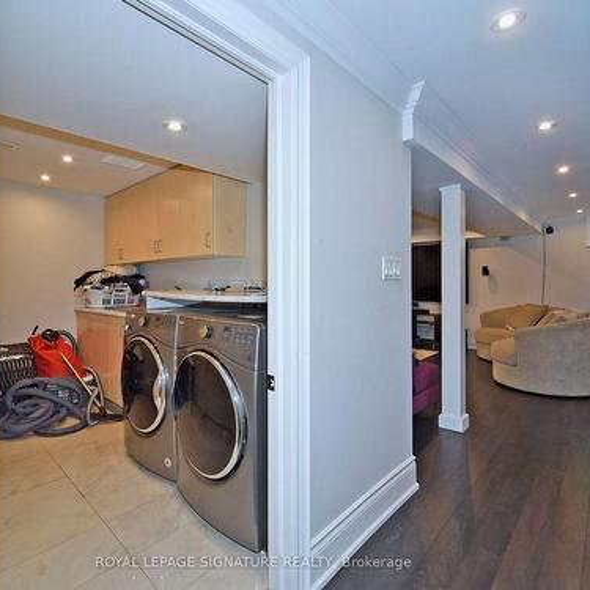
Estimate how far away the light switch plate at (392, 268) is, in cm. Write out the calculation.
Edge pixels: (391, 256), (391, 280)
True size ≈ 12.7 cm
Apparent size = 280 − 256 = 24 px
Focal length ≈ 360 px
Depth = focal length × true size / apparent size = 360 × 12.7 / 24 = 190.5 cm
